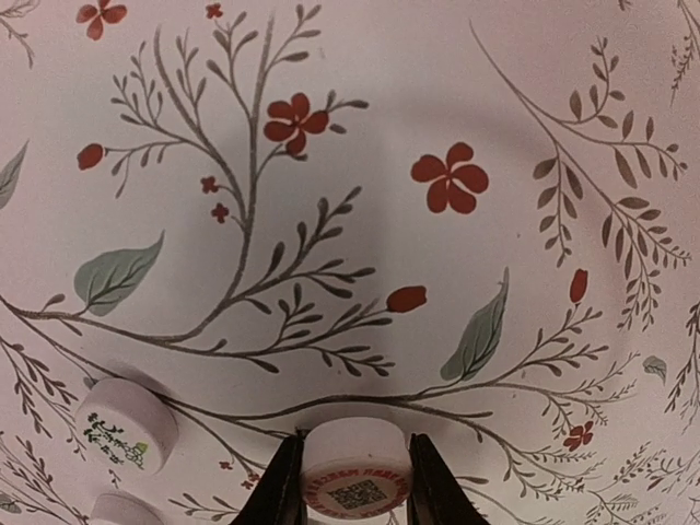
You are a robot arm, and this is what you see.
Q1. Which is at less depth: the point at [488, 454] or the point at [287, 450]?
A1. the point at [287, 450]

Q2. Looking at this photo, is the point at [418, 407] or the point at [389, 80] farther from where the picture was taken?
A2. the point at [418, 407]

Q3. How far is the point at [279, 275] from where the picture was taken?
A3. 8.3 centimeters

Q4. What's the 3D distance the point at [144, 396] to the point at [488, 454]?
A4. 10.6 centimeters

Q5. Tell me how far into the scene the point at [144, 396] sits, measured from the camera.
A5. 8.8 centimeters

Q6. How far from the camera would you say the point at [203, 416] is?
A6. 9.3 centimeters

